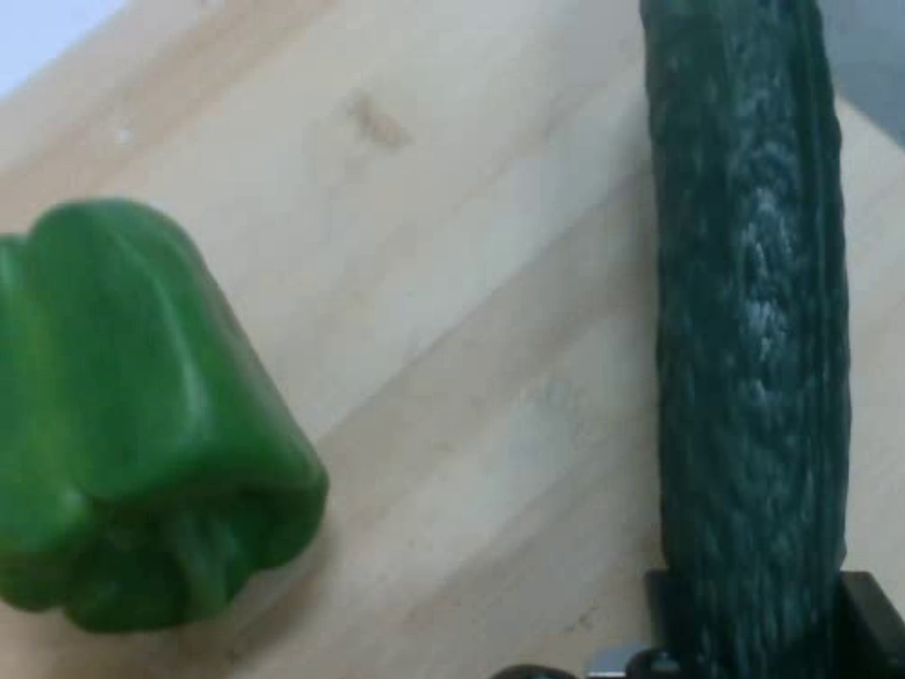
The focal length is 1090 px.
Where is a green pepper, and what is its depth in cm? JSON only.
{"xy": [142, 427], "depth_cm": 20.3}
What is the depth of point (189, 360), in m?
0.209
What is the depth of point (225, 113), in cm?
29.9
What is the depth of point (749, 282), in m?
0.176
